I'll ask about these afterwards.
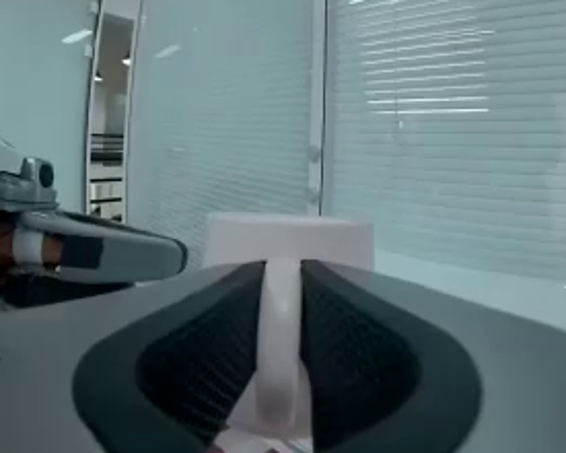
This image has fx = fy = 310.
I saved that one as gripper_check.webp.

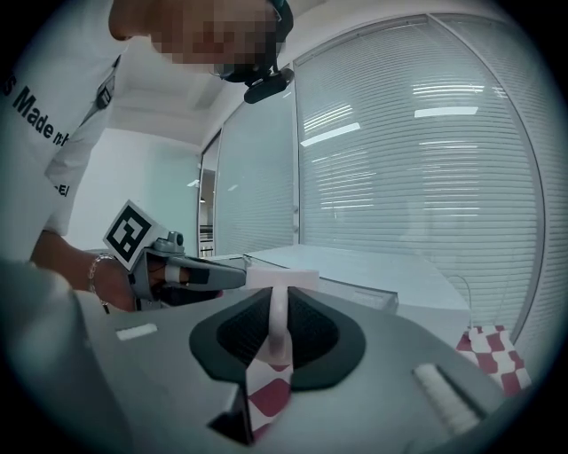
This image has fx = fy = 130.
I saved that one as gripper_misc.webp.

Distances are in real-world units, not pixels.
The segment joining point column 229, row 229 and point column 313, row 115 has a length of 106.1 centimetres.
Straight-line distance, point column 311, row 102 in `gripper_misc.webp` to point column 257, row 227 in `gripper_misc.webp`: 83.8 centimetres.
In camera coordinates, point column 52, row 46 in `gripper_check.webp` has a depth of 182.7 centimetres.
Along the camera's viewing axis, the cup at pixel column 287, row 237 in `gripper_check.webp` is 12.5 centimetres out.
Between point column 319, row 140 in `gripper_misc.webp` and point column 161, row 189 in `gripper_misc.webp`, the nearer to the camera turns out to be point column 319, row 140 in `gripper_misc.webp`.
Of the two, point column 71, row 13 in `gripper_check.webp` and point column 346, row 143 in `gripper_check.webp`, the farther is point column 71, row 13 in `gripper_check.webp`.
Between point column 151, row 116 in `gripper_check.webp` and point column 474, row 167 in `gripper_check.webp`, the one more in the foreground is point column 474, row 167 in `gripper_check.webp`.
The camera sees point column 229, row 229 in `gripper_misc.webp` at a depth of 114.6 centimetres.
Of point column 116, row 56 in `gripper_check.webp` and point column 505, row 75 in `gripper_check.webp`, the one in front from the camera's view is point column 505, row 75 in `gripper_check.webp`.
